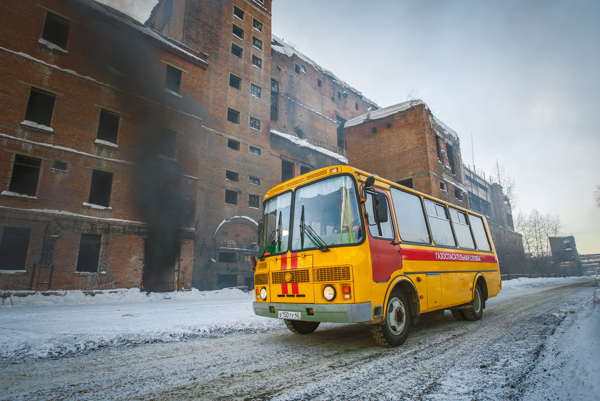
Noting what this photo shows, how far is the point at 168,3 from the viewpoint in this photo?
2769 centimetres

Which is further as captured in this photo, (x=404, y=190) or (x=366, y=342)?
(x=404, y=190)

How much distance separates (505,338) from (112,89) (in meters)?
20.1

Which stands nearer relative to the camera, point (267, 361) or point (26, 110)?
point (267, 361)

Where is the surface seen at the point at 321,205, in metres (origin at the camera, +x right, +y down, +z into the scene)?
(0.35, 0.08, 4.90)

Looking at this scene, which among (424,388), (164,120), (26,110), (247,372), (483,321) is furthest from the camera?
(164,120)

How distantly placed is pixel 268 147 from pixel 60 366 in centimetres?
2402

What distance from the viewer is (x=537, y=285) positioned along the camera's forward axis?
26.8m

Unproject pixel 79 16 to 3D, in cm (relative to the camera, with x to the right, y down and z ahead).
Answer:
(-1209, -1010, 1639)

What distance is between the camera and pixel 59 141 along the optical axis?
48.3 feet

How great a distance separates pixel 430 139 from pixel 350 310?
21970 mm

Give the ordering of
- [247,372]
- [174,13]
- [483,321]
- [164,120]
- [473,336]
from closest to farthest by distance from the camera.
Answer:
1. [247,372]
2. [473,336]
3. [483,321]
4. [164,120]
5. [174,13]

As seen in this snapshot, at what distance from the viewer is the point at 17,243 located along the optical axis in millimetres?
13305

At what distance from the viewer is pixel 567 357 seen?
3.58 metres

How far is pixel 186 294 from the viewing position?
650 inches

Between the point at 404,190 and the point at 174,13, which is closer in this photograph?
the point at 404,190

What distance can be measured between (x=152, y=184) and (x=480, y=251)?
1616 cm

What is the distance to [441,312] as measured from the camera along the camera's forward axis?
21.4 feet

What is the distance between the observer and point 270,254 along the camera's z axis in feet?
17.4

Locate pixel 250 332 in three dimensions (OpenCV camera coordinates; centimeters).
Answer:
(-104, 276, 623)

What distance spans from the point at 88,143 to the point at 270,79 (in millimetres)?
19452

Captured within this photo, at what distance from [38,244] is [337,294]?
50.6ft

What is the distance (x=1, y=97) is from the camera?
1367cm
